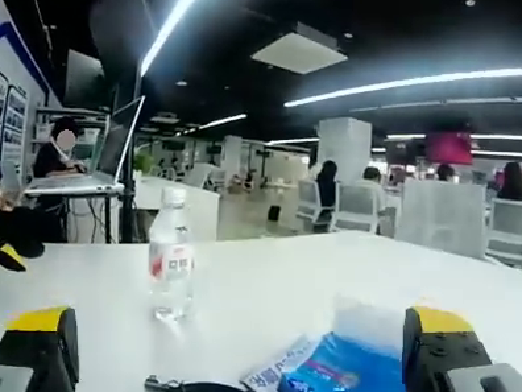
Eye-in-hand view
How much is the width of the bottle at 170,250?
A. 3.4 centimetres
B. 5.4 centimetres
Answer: B.
